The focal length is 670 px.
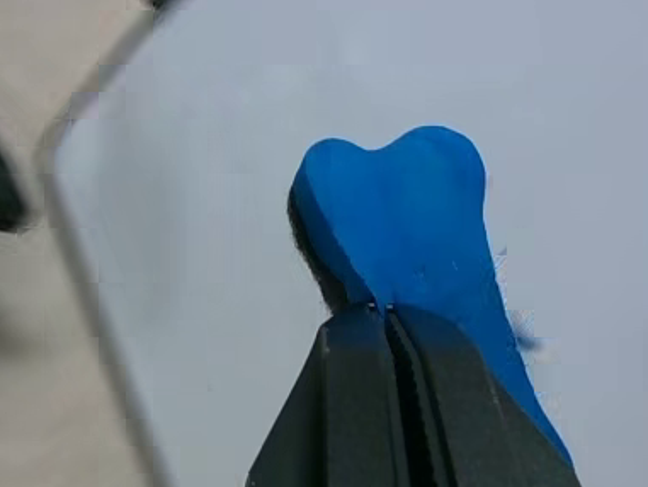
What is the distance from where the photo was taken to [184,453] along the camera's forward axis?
0.693 feet

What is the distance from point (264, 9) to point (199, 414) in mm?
131

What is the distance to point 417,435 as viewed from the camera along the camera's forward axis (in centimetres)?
6.9

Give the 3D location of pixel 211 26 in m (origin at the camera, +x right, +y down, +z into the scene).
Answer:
(-0.039, -0.074, 0.230)

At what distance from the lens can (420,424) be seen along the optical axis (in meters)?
0.07

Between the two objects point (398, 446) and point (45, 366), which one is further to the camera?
point (45, 366)

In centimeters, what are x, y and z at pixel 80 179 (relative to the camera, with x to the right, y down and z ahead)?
(-9.5, -2.5, 26.0)

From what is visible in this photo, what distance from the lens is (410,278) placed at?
0.402 ft

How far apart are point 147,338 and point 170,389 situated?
0.02 metres

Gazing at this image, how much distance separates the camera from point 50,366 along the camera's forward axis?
8.49 inches

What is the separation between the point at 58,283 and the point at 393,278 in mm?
160

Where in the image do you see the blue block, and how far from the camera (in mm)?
(409,257), 125 mm

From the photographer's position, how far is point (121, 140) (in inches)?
9.80

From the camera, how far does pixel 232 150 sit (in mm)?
215

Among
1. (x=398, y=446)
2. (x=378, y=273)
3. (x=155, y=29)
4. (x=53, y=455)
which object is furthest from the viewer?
(x=155, y=29)

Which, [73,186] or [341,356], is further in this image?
[73,186]

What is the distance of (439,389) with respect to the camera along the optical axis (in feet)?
0.23
